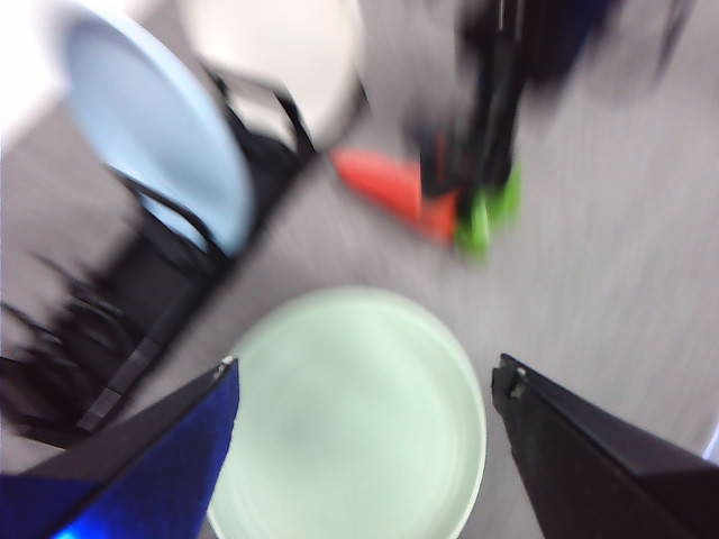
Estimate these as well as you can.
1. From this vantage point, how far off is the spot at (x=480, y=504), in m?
Approximately 0.330 metres.
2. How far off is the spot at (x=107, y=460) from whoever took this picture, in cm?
Looks like 8.2 centimetres.
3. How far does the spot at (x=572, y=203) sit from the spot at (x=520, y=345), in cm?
Straight line: 12.4 centimetres.
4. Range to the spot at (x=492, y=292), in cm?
That's 38.9 centimetres.
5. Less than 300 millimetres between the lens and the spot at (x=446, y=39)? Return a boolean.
False
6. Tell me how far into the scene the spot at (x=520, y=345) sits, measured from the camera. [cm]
The depth is 36.6 centimetres.
